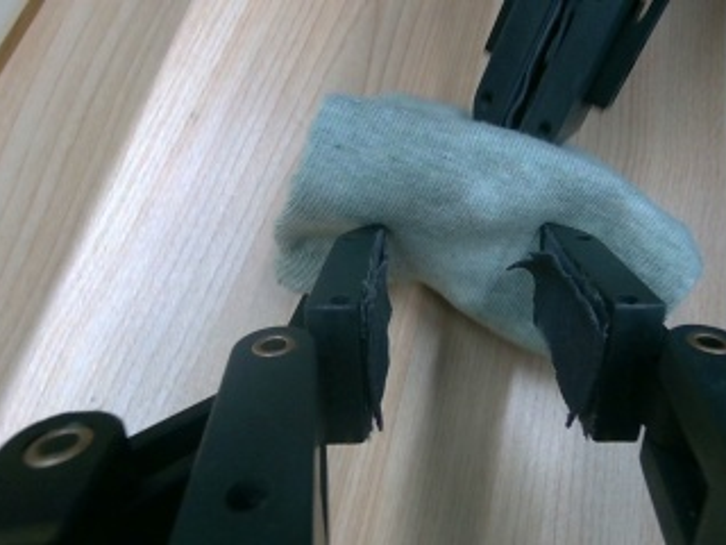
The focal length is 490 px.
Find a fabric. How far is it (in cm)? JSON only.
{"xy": [420, 171], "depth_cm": 10.4}
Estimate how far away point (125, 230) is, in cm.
13.1
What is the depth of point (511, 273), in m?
0.103
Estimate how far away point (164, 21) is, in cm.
15.3
